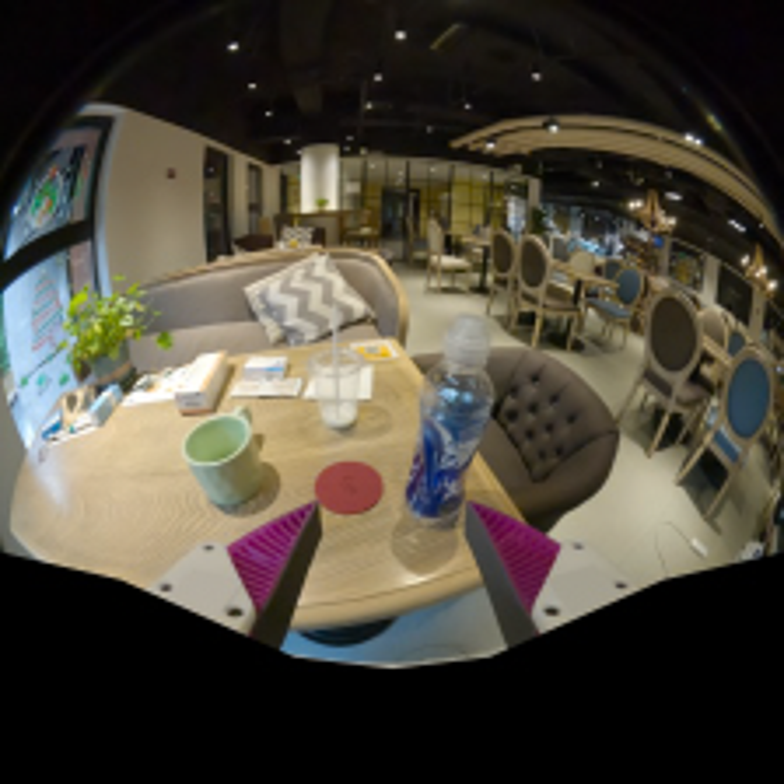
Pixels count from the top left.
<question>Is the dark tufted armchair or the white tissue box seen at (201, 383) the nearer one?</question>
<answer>white tissue box</answer>
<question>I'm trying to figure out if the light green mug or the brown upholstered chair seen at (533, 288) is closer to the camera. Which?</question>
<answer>light green mug</answer>
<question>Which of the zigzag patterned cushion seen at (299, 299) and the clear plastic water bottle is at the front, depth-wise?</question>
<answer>clear plastic water bottle</answer>
